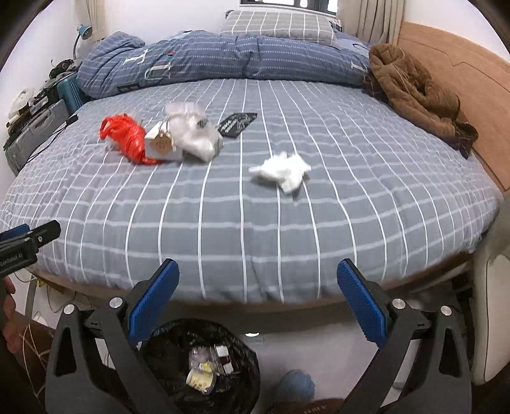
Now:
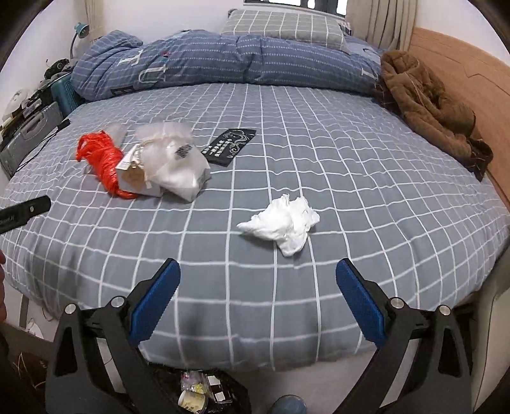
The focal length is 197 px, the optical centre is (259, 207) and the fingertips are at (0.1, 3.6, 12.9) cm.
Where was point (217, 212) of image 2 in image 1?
[230, 168]
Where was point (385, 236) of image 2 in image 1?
[369, 187]
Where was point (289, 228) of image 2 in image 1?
[288, 171]
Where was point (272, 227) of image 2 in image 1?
[274, 169]
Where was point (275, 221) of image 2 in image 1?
[276, 166]
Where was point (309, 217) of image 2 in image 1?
[303, 166]
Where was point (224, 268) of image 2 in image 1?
[239, 201]
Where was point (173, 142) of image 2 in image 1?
[193, 117]
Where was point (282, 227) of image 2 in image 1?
[282, 170]
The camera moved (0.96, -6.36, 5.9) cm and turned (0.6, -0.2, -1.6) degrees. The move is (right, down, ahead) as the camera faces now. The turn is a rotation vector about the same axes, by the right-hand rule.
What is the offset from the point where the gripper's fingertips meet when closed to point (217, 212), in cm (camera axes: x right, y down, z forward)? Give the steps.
Match in image 1: (230, 168)
Lens distortion: small
With the camera's turn undone = (230, 168) rotated by (-0.6, 0.2, 1.6) degrees = (232, 169)
Shift in y = 169 − 212 = -43 px
Pixels from centre = 169 − 207 = -38 px
Depth = (focal length × move down − pixels from centre × move ahead) / shift = (197 × (-6.36) − (-38) × 5.9) / (-43) = (-1252.92 − (-224.2)) / (-43) = -1028.72 / (-43) = 23.9 cm
Right of the camera = (x − centre x) × depth / focal length = (217 − 259) × 23.9 / 197 = -5.1 cm
Down from the camera = (y − centre y) × depth / focal length = (212 − 207) × 23.9 / 197 = 0.6 cm
Offset = (right, down, depth) − fingertips = (-5.1, 0.6, 23.9) − (0.1, 3.6, 12.9) = (-5.2, -3.0, 11.0) cm
If I closed now, would that point be between the fingertips? no
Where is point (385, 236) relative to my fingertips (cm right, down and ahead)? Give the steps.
Match in image 1: (369, 187)
Lens distortion: too large to triangulate
Depth by eye ≈ 22.2 cm
Right of the camera ≈ 16.8 cm
Down from the camera ≈ 3.9 cm
Offset = (right, down, depth) − fingertips = (16.8, 3.9, 22.2) − (0.1, 3.6, 12.9) = (16.7, 0.3, 9.3) cm
If I closed now, would that point be between the fingertips? no
